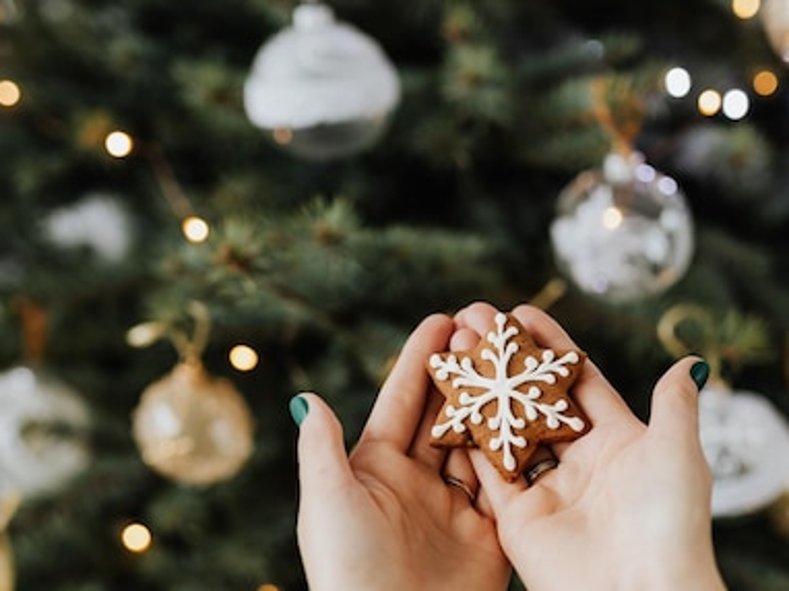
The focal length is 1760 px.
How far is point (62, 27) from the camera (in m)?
0.865
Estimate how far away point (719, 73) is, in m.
0.920
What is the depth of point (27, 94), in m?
0.855
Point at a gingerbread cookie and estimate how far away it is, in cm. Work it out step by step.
Position in the image: (507, 397)
Edges: (445, 397), (569, 395)
Apparent size = √((569 - 445)² + (397 - 395)²) = 124 px
Real size ≈ 4.7 cm
Depth = focal length · real size / apparent size = 1760 · 4.7 / 124 = 66.7 cm
